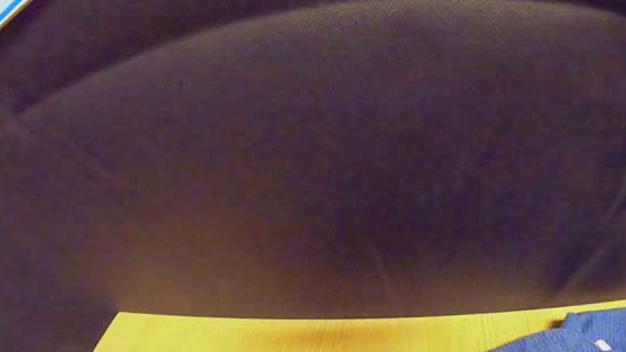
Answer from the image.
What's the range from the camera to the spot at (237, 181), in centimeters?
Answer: Roughly 17.8 cm.
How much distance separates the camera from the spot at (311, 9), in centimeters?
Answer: Roughly 11.8 cm.
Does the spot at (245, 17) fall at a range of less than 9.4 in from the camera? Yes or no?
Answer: Yes.
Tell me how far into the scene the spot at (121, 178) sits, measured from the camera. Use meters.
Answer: Roughly 0.186 m.
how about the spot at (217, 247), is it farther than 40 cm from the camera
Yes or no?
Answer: No.
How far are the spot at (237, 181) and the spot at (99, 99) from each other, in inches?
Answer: Roughly 3.5 in.
